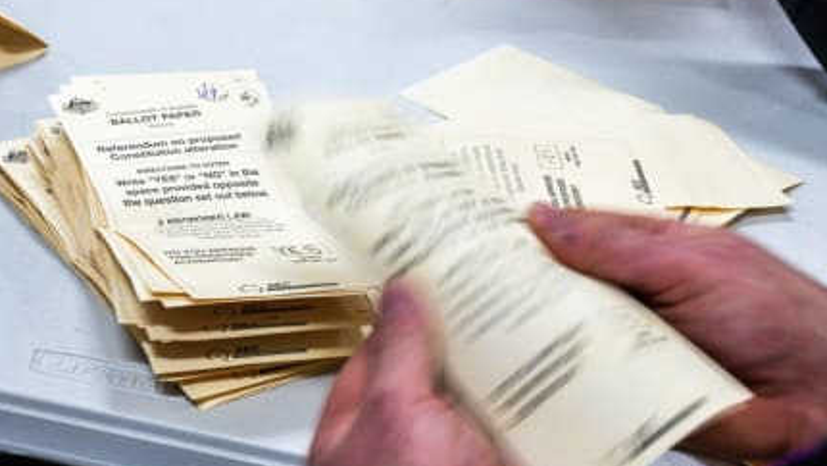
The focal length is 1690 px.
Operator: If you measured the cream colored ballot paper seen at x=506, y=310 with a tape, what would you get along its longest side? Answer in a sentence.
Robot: The maximum extent of the cream colored ballot paper seen at x=506, y=310 is roughly 19.0 cm.
